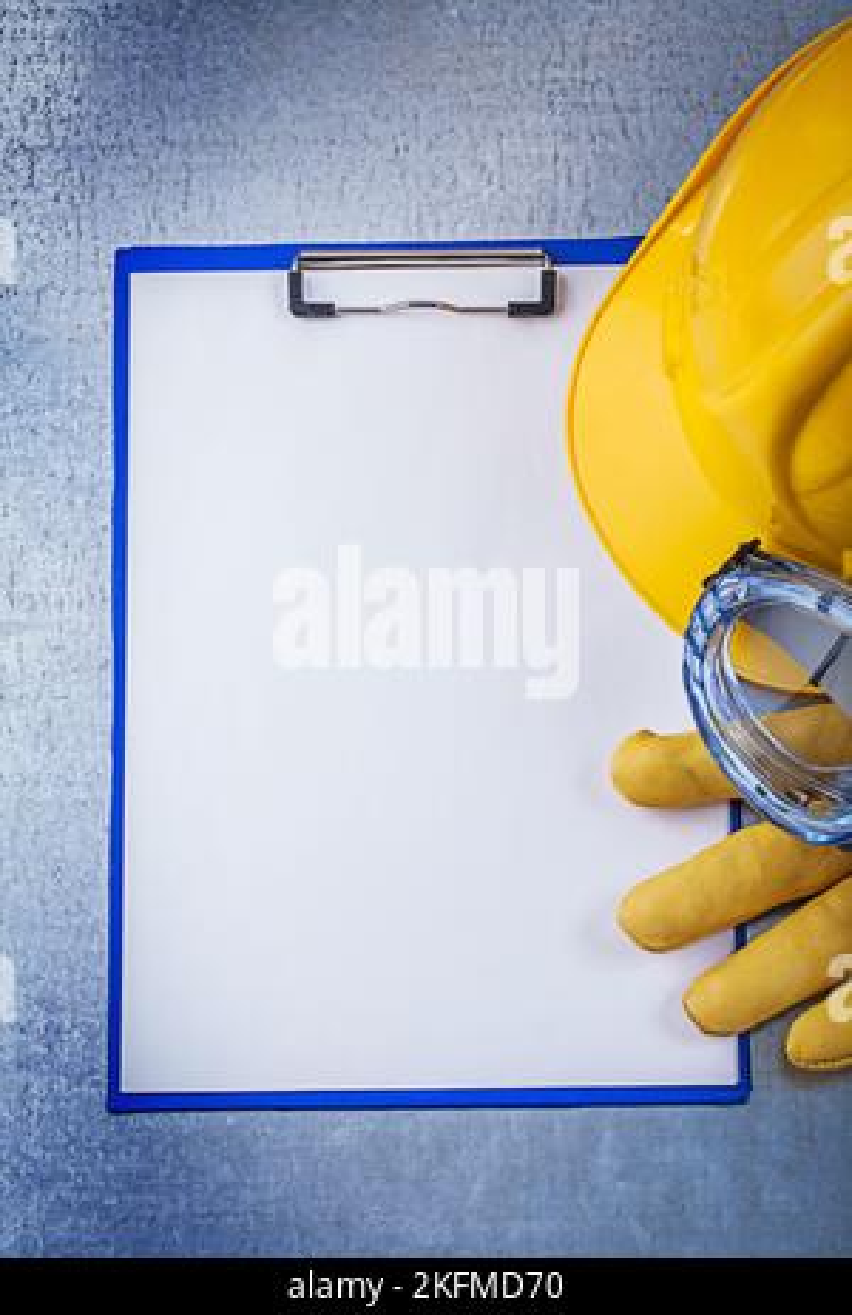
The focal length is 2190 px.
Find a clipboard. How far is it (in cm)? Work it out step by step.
Location: (339, 768)
Edge pixels: (313, 248), (424, 1100)
Size in the image = sqrt((424 - 313)**2 + (1100 - 248)**2) = 859 px
Actual size ~ 31.7 cm
Depth = focal length * actual size / size in the image = 2190 * 31.7 / 859 = 80.8 cm
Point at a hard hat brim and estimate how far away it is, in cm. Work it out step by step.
Location: (646, 447)
Edge pixels: (640, 248), (680, 631)
Size in the image = sqrt((680 - 640)**2 + (631 - 248)**2) = 385 px
Actual size ~ 12.4 cm
Depth = focal length * actual size / size in the image = 2190 * 12.4 / 385 = 70.5 cm
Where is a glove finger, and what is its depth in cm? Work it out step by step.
Location: (668, 771)
Edge pixels: (612, 762), (731, 785)
Size in the image = sqrt((731 - 612)**2 + (785 - 762)**2) = 121 px
Actual size ~ 4.4 cm
Depth = focal length * actual size / size in the image = 2190 * 4.4 / 121 = 79.6 cm
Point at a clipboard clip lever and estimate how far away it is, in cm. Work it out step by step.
Location: (421, 262)
Edge pixels: (288, 279), (555, 279)
Size in the image = 555 - 288 = 267 px
Actual size ~ 9.8 cm
Depth = focal length * actual size / size in the image = 2190 * 9.8 / 267 = 80.4 cm
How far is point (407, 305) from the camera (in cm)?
80.4
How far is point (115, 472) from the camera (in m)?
0.81
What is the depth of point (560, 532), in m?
0.81
